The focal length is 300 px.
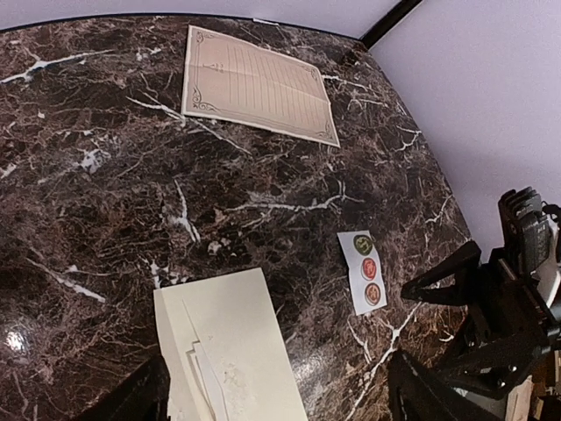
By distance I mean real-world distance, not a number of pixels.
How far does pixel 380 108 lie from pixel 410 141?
102mm

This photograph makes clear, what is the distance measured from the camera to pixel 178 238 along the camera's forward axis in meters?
0.289

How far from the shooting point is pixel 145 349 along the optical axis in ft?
0.769

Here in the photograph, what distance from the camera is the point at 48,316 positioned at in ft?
0.655

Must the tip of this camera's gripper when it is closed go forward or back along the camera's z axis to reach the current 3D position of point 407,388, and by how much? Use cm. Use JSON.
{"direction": "back", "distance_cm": 1.7}

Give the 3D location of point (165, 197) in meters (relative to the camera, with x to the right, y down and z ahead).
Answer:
(-0.111, -0.014, 0.297)

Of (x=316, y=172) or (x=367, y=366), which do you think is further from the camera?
(x=316, y=172)

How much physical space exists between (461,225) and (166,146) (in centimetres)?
64.7

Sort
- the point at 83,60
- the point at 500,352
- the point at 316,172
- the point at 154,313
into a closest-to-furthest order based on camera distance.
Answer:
1. the point at 500,352
2. the point at 154,313
3. the point at 83,60
4. the point at 316,172

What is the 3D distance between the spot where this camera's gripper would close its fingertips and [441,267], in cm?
19.3

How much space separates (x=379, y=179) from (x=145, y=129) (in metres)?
0.380

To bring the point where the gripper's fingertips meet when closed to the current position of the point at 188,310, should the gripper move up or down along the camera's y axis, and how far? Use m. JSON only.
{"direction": "down", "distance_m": 0.039}

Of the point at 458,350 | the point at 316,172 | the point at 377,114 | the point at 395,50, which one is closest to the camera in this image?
the point at 316,172

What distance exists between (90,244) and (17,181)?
4.09 inches

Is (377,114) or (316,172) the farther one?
(377,114)

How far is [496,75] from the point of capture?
1.748 ft

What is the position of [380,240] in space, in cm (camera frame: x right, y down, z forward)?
(16.5, 4.4, 44.0)

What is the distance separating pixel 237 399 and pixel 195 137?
291mm

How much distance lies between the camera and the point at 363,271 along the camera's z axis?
0.394m

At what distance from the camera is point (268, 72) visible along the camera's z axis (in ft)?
1.445

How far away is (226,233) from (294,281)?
3.77 inches

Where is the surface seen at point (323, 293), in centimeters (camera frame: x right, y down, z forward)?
(6.1, 9.9, 35.3)

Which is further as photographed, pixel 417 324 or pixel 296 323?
pixel 417 324

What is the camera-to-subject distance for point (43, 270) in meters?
0.210

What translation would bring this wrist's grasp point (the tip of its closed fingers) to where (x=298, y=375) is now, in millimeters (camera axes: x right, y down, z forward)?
(25, 126, 204)

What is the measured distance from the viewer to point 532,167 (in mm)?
525

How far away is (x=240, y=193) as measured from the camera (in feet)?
1.132
